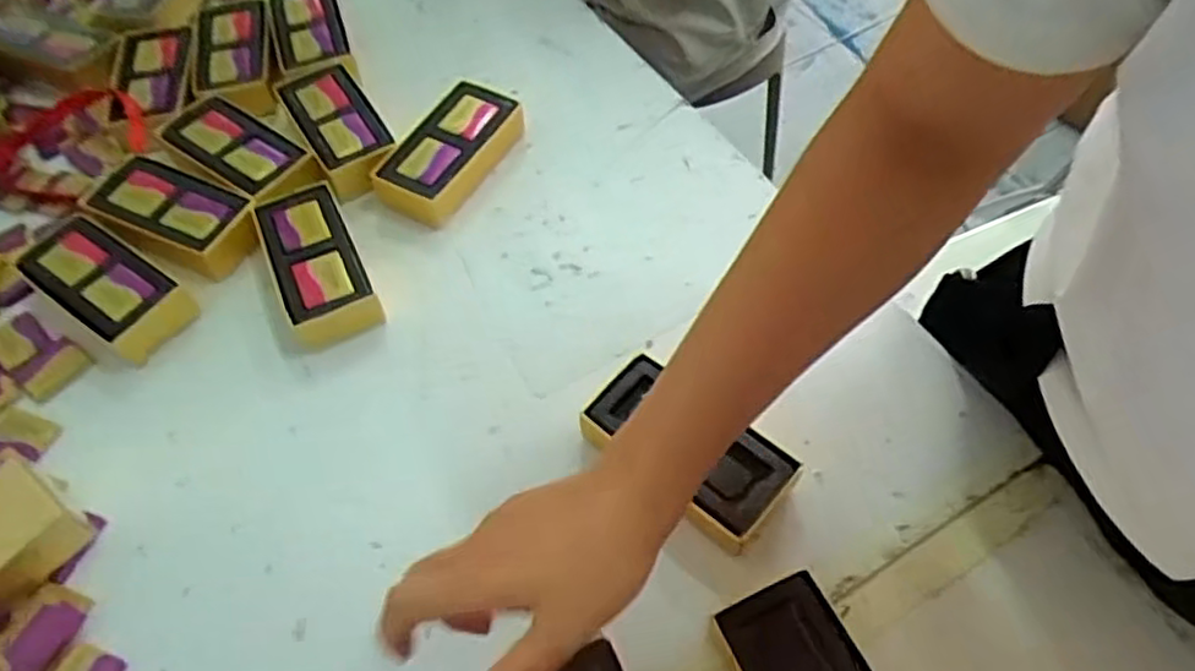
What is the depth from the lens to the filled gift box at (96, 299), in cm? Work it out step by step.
Opposite edges: (36, 242), (166, 342)
Actual span parallel to the image plane ≈ 10.9 cm
Apparent span = √((166 - 36)² + (342 - 242)²) = 164 px
Focal length ≈ 810 px
Distance from the camera = focal length × actual span / apparent span = 810 × 10.9 / 164 = 53.8 cm
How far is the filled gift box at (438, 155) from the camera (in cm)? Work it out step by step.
Opposite edges: (503, 94), (396, 211)
Actual span parallel to the image plane ≈ 11.7 cm
Apparent span = √((503 - 396)² + (211 - 94)²) = 159 px
Distance from the camera = focal length × actual span / apparent span = 810 × 11.7 / 159 = 59.6 cm
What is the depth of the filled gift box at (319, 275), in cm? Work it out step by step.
Opposite edges: (291, 193), (343, 340)
Actual span parallel to the image plane ≈ 10.5 cm
Apparent span = √((343 - 291)² + (340 - 193)²) = 156 px
Distance from the camera = focal length × actual span / apparent span = 810 × 10.5 / 156 = 54.5 cm
